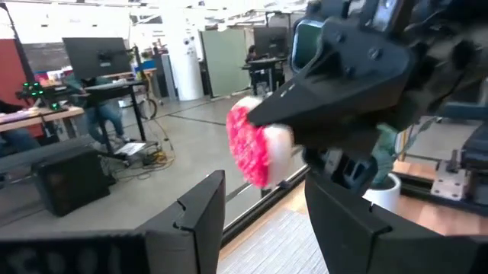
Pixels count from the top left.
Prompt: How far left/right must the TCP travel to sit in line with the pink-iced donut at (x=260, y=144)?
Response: 3 mm to the left

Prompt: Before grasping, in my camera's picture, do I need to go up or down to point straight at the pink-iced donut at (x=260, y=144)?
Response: Up

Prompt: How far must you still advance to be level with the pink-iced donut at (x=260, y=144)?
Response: 16 mm

